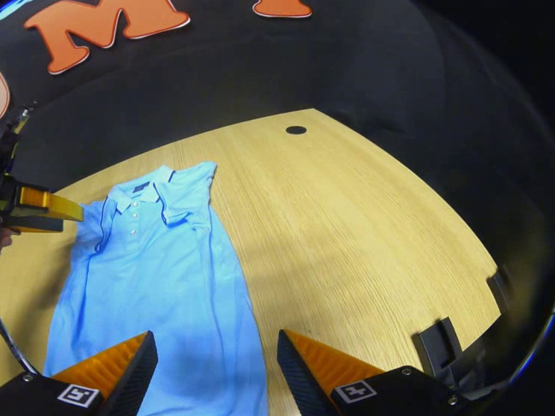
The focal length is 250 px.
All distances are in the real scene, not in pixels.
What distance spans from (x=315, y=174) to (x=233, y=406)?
421 millimetres

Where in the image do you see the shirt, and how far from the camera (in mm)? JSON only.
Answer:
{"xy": [158, 296], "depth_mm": 259}

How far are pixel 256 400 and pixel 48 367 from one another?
0.299 metres

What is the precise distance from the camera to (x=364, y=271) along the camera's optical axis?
28.5 cm

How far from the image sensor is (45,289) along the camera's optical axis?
0.831 ft

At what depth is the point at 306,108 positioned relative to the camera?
699 mm

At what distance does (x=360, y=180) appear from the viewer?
1.395ft

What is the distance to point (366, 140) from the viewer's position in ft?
1.782

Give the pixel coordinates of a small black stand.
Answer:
(437, 344)

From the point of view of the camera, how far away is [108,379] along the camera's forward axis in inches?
2.29

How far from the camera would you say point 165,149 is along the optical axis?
0.599 metres

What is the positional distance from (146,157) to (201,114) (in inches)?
8.13

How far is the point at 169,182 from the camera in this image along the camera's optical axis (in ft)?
1.491

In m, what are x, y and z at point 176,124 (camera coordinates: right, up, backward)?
(-0.257, 0.267, -0.576)

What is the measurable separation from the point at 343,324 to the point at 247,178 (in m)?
0.329

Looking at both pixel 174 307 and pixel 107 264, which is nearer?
pixel 174 307

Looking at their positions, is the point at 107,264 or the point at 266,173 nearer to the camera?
the point at 107,264

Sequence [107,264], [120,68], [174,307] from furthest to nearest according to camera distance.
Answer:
[120,68], [107,264], [174,307]

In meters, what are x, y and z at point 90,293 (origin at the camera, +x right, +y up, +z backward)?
(-0.271, -0.142, -0.252)
